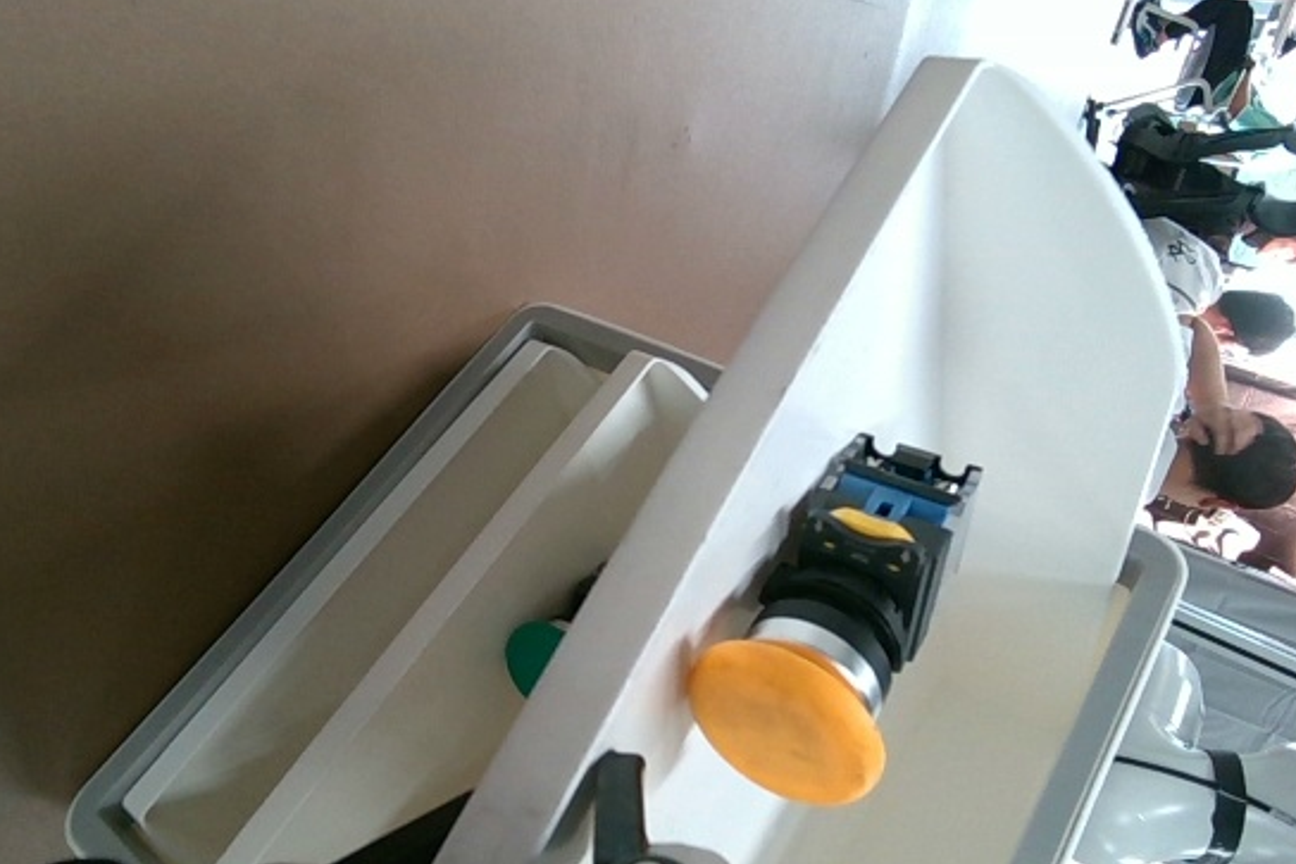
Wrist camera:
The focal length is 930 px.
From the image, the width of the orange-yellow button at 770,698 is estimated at 4 centimetres.
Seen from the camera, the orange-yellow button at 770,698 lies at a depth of 18 centimetres.
